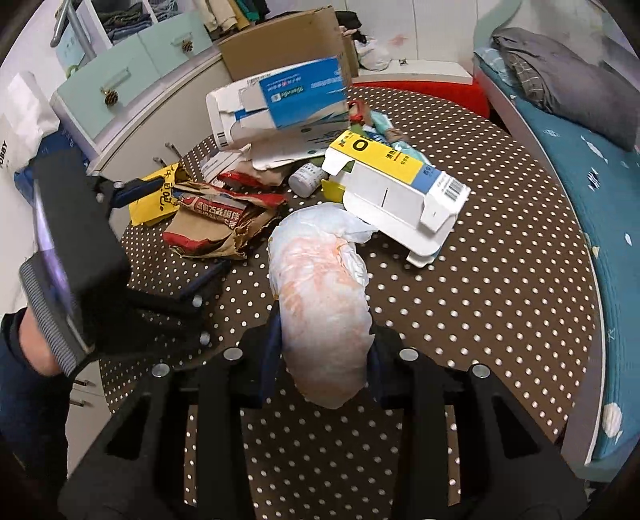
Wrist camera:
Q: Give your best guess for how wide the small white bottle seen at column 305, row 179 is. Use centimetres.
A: 3.3 centimetres
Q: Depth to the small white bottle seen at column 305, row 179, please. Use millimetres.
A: 208 millimetres
